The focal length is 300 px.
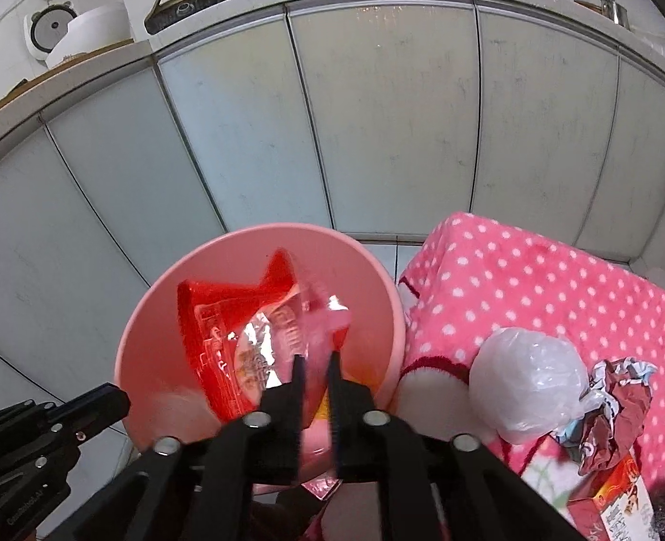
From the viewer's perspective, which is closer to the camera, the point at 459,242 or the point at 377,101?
the point at 459,242

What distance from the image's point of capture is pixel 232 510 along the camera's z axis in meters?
0.042

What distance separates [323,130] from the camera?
65.7 cm

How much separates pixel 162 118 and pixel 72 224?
378 mm

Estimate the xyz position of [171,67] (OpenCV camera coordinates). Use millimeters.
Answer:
(-404, -537, 546)

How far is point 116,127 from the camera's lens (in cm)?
47.4

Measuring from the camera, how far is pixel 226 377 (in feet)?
0.400

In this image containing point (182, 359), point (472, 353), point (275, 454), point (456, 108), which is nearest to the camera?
point (275, 454)

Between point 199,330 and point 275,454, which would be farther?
point 199,330

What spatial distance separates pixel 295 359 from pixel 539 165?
0.776 m

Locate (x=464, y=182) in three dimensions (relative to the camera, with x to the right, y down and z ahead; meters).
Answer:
(0.338, -0.226, 0.680)

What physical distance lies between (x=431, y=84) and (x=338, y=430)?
0.668 m

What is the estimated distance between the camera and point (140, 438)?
5.46 inches

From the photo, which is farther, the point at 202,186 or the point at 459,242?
the point at 202,186

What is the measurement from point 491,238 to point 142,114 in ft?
2.519

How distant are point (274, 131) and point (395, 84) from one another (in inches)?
12.54

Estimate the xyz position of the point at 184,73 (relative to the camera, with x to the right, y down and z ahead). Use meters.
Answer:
(-0.366, -0.513, 0.561)

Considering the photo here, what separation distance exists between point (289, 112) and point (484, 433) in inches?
28.11

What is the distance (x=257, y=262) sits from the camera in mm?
284

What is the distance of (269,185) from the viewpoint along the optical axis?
80.8 cm

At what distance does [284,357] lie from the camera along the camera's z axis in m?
0.118

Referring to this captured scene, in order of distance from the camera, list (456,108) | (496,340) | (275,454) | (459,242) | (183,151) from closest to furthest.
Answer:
(275,454) < (496,340) < (459,242) < (456,108) < (183,151)

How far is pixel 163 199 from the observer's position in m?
0.667
